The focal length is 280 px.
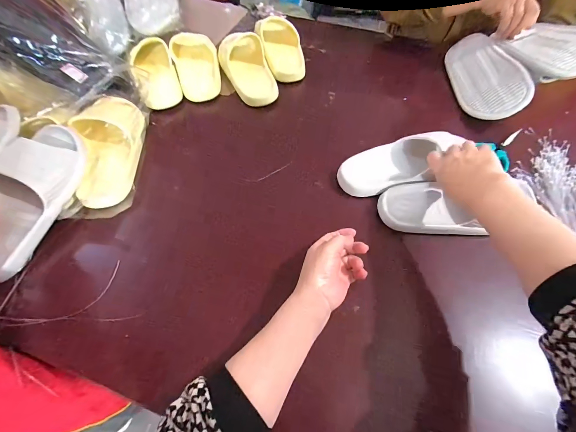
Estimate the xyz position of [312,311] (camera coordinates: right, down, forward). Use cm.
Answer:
(3.1, 11.3, 32.8)

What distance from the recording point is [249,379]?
28.8 cm

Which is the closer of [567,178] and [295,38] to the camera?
[567,178]

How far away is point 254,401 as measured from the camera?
0.28 metres

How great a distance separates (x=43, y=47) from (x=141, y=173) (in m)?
0.26

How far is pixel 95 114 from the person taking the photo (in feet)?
1.77

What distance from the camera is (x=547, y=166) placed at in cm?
49.8

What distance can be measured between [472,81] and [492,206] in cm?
44.2

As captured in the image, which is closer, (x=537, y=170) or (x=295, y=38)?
(x=537, y=170)

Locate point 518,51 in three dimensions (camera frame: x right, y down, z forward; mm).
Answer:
(470, -334, 555)

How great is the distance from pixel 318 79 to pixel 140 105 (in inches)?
15.64

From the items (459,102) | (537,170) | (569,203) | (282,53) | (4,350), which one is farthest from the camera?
(282,53)

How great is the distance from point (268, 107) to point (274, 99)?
0.072 ft

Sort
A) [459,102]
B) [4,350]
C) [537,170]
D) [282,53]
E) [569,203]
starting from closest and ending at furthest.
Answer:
[4,350] → [569,203] → [537,170] → [459,102] → [282,53]

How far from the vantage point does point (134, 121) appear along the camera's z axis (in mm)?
570

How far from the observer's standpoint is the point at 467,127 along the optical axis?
22.75 inches

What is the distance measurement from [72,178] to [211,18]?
1.23m

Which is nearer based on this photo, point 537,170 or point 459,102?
point 537,170

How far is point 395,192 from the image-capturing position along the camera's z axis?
1.575ft

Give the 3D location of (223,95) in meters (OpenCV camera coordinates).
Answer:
(-0.148, -0.281, 0.670)

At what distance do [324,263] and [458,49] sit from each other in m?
0.69

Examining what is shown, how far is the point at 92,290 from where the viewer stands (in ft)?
1.48

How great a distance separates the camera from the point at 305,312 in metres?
0.33
